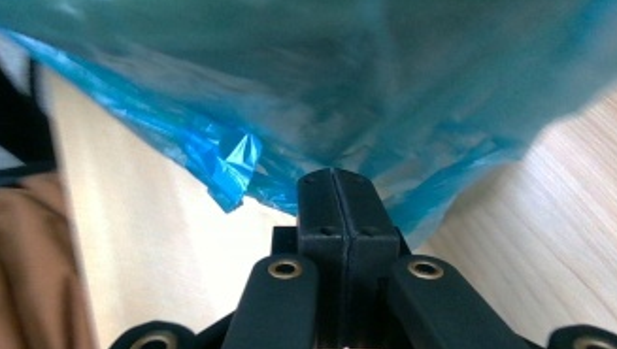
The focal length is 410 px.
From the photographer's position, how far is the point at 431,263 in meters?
0.075

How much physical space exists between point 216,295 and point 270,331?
0.189 metres

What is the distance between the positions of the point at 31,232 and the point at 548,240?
13.70 inches

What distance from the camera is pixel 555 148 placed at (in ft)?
0.739

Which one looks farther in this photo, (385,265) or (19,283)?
(19,283)

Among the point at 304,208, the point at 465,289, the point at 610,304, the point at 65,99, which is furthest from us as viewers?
the point at 65,99

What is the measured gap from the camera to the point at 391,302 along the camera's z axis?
72mm

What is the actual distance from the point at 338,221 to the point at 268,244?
15.9 centimetres

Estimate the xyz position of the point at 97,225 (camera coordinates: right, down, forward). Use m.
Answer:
(-0.145, 0.035, 0.273)

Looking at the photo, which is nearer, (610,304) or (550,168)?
(610,304)

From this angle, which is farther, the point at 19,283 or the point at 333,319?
the point at 19,283

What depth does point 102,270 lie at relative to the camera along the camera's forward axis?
257 millimetres

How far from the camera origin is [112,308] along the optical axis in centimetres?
24.5

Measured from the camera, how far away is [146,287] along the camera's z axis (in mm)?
246

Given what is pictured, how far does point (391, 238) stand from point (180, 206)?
0.690 feet

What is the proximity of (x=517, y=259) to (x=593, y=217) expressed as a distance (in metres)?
0.042

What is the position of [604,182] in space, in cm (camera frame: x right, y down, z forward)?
(15.0, 0.4, 21.3)

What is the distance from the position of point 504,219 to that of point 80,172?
28.3 centimetres

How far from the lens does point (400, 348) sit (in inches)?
2.88

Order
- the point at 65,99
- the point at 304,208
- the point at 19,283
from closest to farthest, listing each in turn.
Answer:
1. the point at 304,208
2. the point at 19,283
3. the point at 65,99

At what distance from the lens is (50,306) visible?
261 millimetres

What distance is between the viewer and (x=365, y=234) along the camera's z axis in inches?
3.18

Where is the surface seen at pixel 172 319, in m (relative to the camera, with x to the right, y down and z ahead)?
(-0.080, 0.085, 0.233)
